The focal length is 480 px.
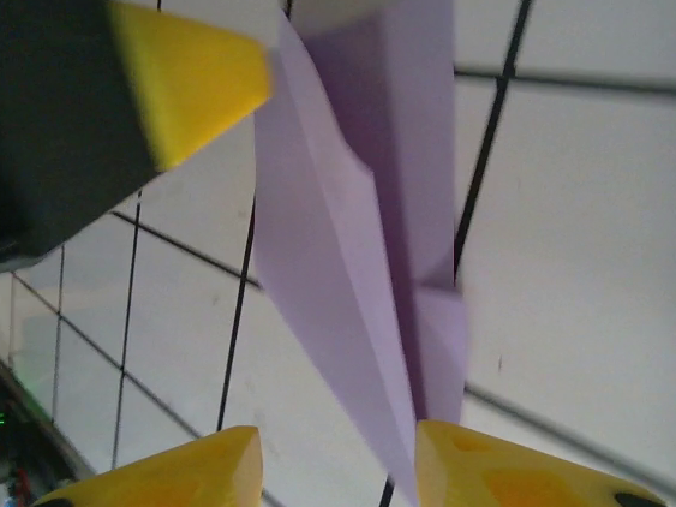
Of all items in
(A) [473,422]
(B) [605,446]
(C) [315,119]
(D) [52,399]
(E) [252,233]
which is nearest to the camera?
(B) [605,446]

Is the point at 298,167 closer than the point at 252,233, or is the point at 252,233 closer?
the point at 298,167

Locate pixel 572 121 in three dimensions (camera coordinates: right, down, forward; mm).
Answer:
(67, -37, 138)

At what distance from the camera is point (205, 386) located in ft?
0.824

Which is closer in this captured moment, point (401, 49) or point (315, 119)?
point (401, 49)

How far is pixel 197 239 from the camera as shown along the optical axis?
0.813 ft

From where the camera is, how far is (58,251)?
13.97 inches

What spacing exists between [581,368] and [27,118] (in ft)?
0.508

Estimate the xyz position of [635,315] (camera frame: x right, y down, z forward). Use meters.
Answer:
(0.081, 0.017, 0.130)

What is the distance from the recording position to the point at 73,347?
35.0cm

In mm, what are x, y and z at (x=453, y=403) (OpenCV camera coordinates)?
(40, 52, 164)

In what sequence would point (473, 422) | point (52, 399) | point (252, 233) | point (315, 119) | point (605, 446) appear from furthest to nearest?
1. point (52, 399)
2. point (252, 233)
3. point (315, 119)
4. point (473, 422)
5. point (605, 446)

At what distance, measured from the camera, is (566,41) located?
0.138 m

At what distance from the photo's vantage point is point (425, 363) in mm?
170

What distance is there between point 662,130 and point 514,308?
6.2 centimetres

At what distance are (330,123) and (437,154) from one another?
49 millimetres

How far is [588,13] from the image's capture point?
13.4 cm

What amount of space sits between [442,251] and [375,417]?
0.071 meters

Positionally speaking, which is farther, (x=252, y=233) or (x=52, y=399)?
(x=52, y=399)

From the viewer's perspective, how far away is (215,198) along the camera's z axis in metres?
0.237

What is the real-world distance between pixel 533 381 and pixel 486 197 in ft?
0.196

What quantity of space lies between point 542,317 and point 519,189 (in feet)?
0.131

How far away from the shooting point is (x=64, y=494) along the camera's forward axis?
0.210 ft
